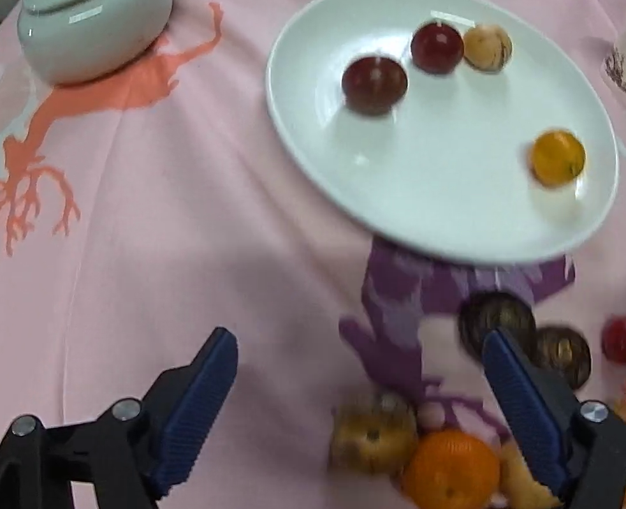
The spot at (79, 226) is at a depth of 21 centimeters.
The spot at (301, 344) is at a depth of 20 centimeters.
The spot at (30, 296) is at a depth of 19 centimeters.
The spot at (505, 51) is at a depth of 25 centimeters.
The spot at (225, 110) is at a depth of 24 centimeters.
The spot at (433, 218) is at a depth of 22 centimeters.
